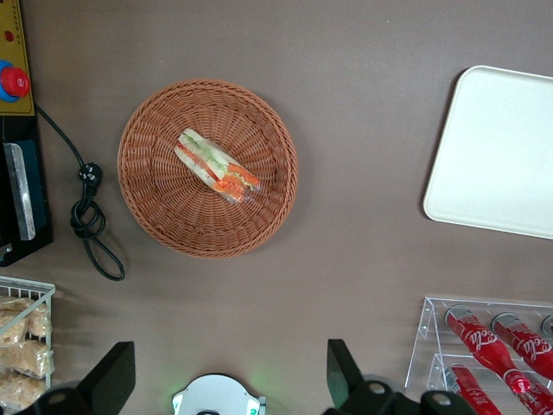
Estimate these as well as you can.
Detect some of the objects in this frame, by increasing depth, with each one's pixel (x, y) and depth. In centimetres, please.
- packaged bread: [219, 170]; 47.2 cm
- red soda bottle: [537, 352]; 56.1 cm
- red soda bottle: [482, 343]; 56.4 cm
- white rectangular tray: [492, 169]; 59.3 cm
- brown wicker basket: [163, 196]; 59.6 cm
- red soda bottle: [460, 380]; 61.2 cm
- packaged bread: [39, 322]; 64.8 cm
- packaged bread: [31, 358]; 65.3 cm
- white wire basket: [41, 293]; 66.0 cm
- clear plastic bin: [436, 347]; 69.4 cm

